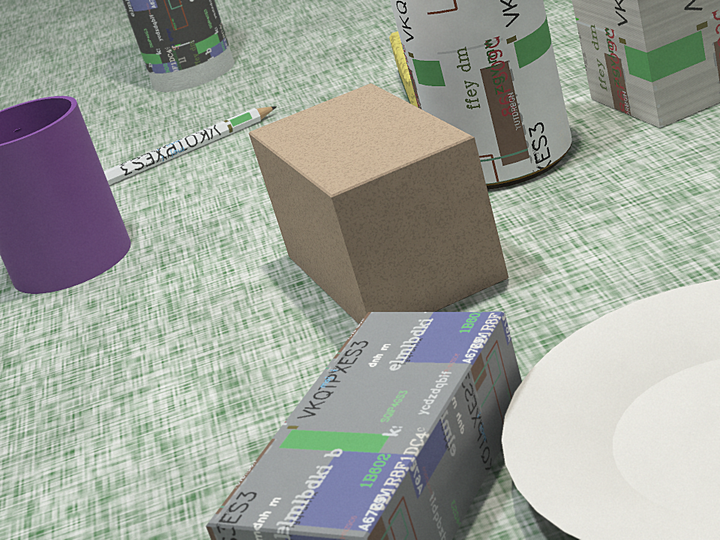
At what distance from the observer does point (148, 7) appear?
937mm

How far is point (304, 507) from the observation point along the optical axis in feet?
1.302

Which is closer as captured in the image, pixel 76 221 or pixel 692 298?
pixel 692 298

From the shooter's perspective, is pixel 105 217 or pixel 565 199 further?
pixel 105 217

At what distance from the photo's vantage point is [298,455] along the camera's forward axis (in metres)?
0.422

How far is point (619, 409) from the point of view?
459mm

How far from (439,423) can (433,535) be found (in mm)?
36

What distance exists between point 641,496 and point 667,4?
0.318 metres

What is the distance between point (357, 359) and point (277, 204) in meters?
0.179

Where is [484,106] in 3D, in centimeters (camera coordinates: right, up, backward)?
(6.1, 8.0, -63.8)

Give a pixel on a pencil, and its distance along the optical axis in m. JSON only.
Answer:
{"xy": [186, 144], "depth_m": 0.833}

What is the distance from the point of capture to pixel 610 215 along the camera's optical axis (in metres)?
0.603

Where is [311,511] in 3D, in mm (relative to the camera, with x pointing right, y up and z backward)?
(-15, -73, -394)

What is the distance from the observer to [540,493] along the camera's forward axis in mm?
412

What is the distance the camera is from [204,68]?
96.0 centimetres

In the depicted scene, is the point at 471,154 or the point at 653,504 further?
the point at 471,154

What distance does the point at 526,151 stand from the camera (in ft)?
2.135
